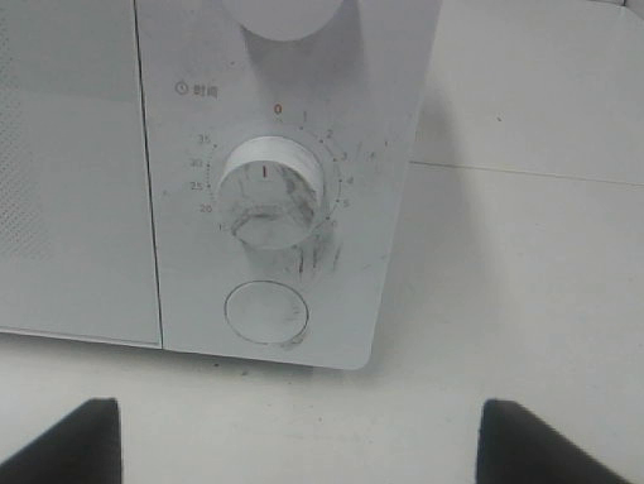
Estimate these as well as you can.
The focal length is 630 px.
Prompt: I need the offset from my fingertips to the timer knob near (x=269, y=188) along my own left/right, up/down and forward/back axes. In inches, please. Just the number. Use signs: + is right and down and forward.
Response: -0.4, -1.0, 4.2

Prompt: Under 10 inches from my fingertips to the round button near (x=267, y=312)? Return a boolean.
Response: true

